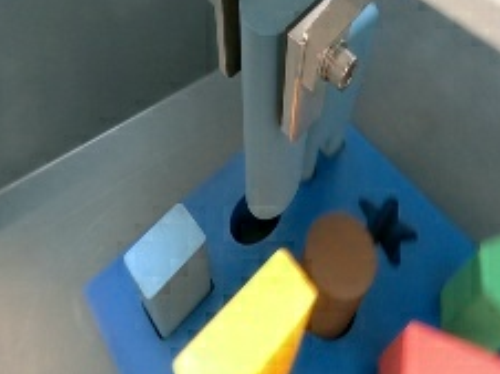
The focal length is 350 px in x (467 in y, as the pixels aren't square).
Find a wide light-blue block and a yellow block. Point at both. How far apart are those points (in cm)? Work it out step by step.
Wide light-blue block: pixel (169, 266), depth ≈ 18.6 cm
Yellow block: pixel (246, 355), depth ≈ 11.9 cm
Difference across the image ≈ 4.3 cm
Depth difference = 18.6 - 11.9 = 6.7 cm
Distance = sqrt(difference across the image^2 + depth difference^2) = sqrt(4.3^2 + 6.7^2) = 8.0 cm
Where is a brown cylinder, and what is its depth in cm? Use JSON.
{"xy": [339, 255], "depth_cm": 19.3}
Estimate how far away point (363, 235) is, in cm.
19.9
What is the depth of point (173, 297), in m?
0.197
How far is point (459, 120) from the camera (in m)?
0.300
